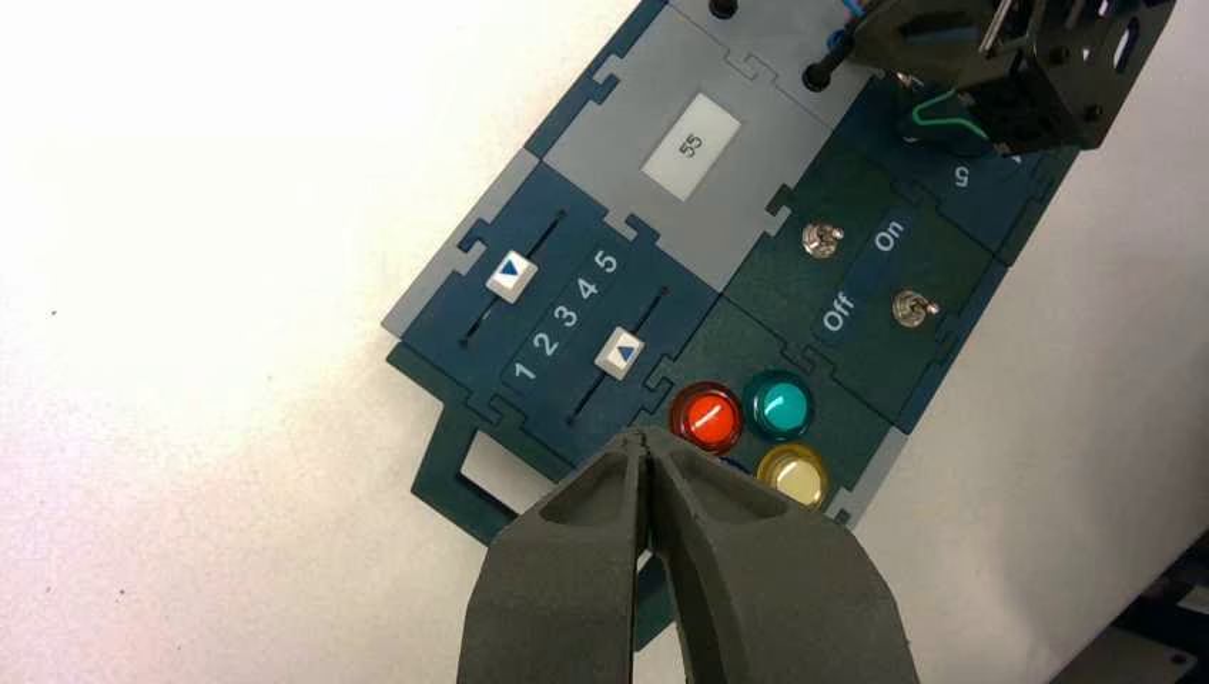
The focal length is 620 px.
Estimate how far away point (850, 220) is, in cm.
29.2
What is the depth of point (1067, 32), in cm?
17.5
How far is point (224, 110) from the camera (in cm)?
34.2
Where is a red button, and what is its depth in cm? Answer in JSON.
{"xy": [707, 413], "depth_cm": 26.4}
